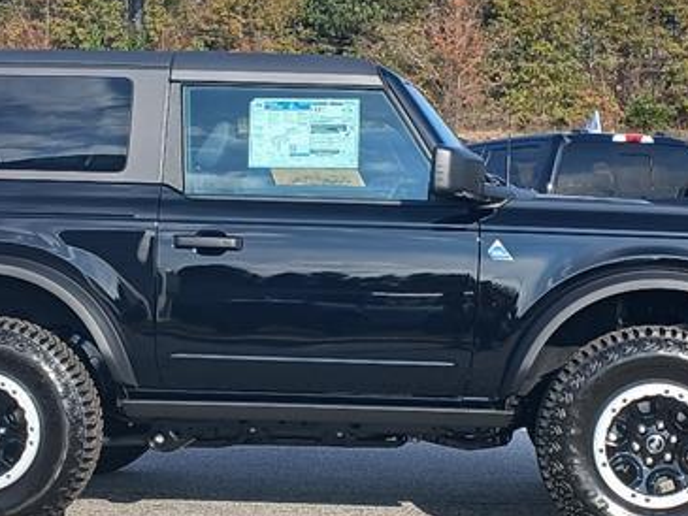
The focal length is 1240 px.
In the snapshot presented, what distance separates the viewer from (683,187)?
1022 cm

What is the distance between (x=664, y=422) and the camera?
5.21m

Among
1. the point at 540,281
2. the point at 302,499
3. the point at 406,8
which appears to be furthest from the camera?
the point at 406,8

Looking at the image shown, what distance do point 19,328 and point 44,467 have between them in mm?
610

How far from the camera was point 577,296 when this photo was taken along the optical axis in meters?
5.13

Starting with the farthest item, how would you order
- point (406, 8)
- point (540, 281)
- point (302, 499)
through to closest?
1. point (406, 8)
2. point (302, 499)
3. point (540, 281)

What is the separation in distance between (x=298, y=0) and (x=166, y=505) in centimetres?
4599

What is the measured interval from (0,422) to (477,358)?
2.06 meters

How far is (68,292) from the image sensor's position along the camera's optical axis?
5186 millimetres

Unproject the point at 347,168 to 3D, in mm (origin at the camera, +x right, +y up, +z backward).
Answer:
(16, 383, -5320)

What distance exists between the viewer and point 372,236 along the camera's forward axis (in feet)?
16.9

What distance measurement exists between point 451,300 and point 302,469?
1963mm

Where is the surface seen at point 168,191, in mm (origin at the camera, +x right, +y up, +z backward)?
(-748, 285, -5286)

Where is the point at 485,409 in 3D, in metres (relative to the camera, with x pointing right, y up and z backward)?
(0.60, -0.64, -5.26)

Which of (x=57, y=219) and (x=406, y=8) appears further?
(x=406, y=8)

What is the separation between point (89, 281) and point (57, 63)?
100cm

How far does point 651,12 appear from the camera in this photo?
44304 mm

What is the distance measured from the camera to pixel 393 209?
5.23 metres

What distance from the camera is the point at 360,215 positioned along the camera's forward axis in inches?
205

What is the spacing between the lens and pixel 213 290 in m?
5.17

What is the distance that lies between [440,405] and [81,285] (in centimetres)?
160

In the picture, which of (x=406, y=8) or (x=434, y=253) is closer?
(x=434, y=253)
